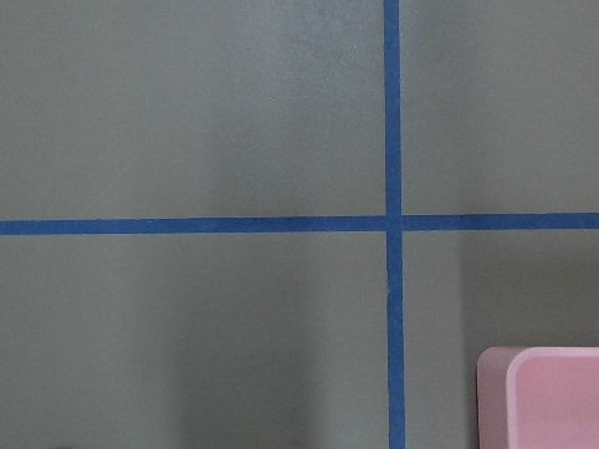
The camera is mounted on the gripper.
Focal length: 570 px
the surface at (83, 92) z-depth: 40.0 cm
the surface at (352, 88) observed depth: 38.5 cm
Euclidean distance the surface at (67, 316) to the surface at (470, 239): 27.1 cm
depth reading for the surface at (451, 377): 36.0 cm
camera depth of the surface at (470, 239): 36.8 cm
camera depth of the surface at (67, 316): 38.4 cm
